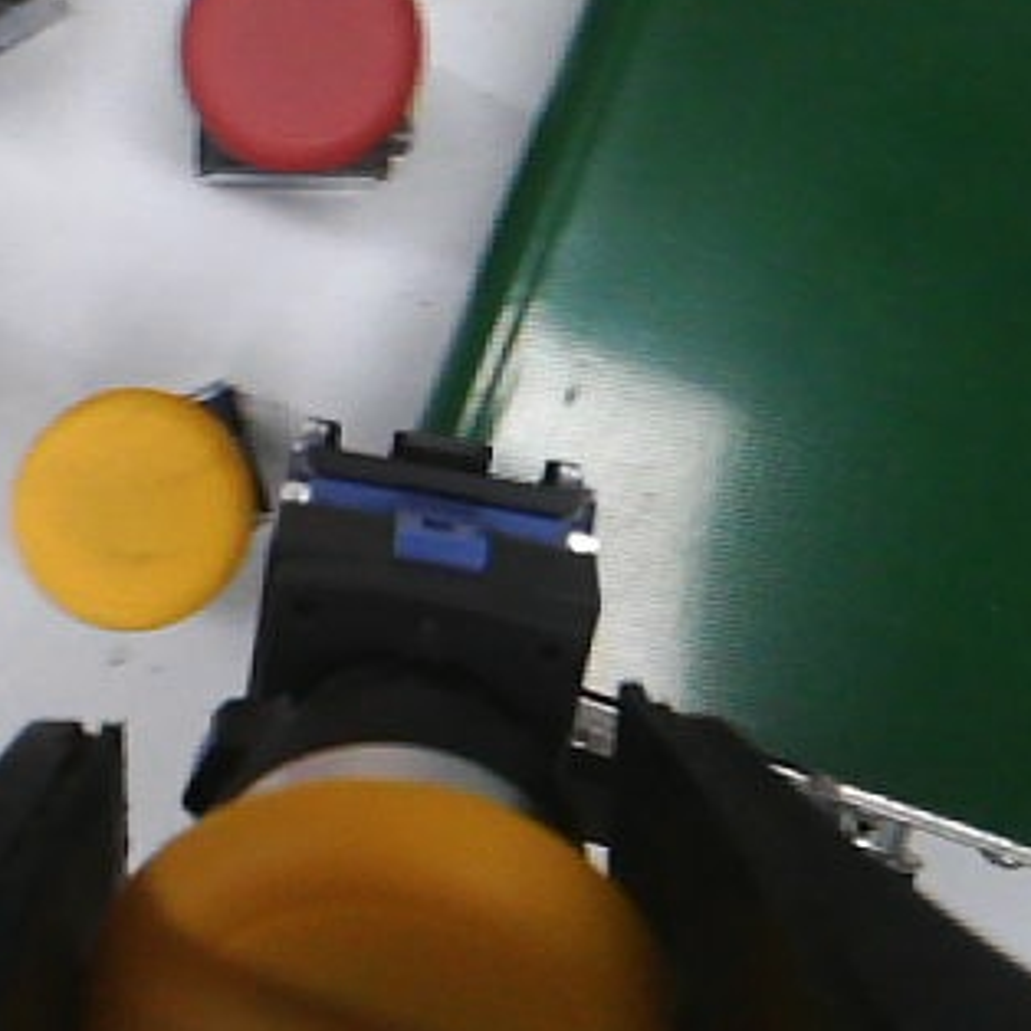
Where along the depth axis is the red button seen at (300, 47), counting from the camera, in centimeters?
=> 24.7 centimeters
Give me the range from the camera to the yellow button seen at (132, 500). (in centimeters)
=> 25.3 centimeters
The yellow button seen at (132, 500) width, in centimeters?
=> 3.8 centimeters
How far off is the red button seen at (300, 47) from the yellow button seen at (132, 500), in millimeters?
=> 75 millimeters
